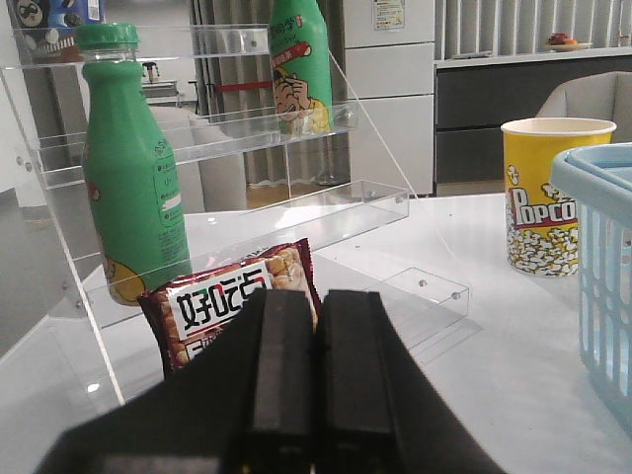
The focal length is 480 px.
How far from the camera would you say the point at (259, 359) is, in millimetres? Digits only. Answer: 87
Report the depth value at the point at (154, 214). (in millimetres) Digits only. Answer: 362
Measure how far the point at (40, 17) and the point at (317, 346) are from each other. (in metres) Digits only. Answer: 0.460
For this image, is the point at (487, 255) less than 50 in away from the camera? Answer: yep
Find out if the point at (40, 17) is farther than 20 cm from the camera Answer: yep
